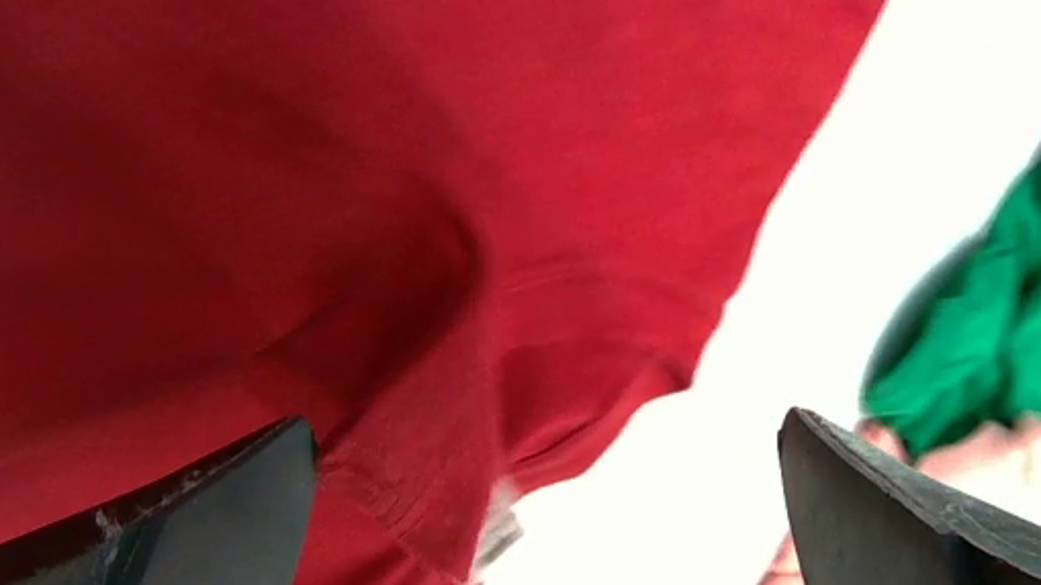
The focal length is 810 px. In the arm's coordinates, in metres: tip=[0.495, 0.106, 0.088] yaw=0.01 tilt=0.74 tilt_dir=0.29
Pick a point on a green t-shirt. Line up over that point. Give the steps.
Green t-shirt: pixel (1031, 293)
Where the gripper would land: (400, 301)
Gap right in the picture ≈ 0.305 m
Gap up in the picture ≈ -0.131 m
Picture right, in the arm's axes = (cos(yaw), sin(yaw)) = (cos(0.01), sin(0.01)) = (1.000, 0.010)
Picture up, in the arm's axes = (-sin(yaw), cos(yaw)) = (-0.010, 1.000)
Move = gap right · picture right + gap up · picture up = 0.305 · (1.000, 0.010) + (-0.131) · (-0.010, 1.000) = (0.306, -0.128) m
New position = tip + move = (0.495, 0.106) + (0.306, -0.128) = (0.801, -0.022) m
Length of the move = √(0.306² + (-0.128)²) = 0.332 m
Lined up before the move (within 0.02 m)? 0.332 ≥ 0.02, so no
